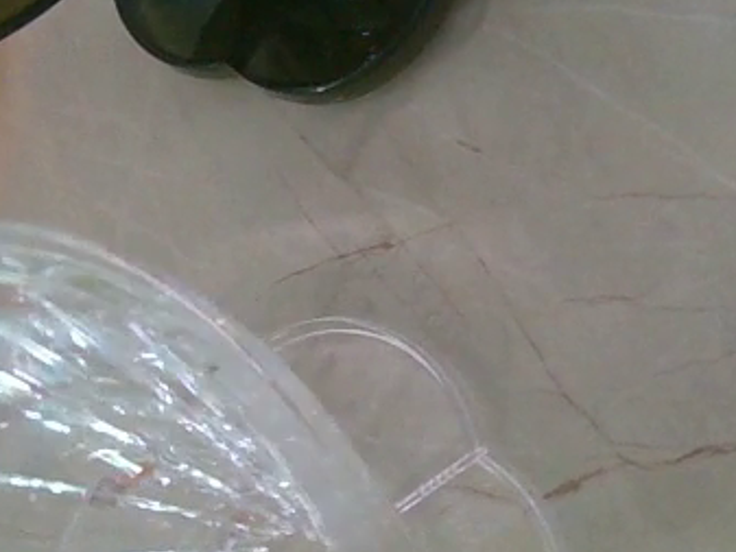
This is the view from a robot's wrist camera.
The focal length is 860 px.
the spot at pixel (505, 446) camera range (cm): 14.5
the spot at pixel (649, 361) camera range (cm): 13.4
the spot at pixel (682, 234) camera range (cm): 13.4
the spot at pixel (271, 33) camera range (cm): 15.8
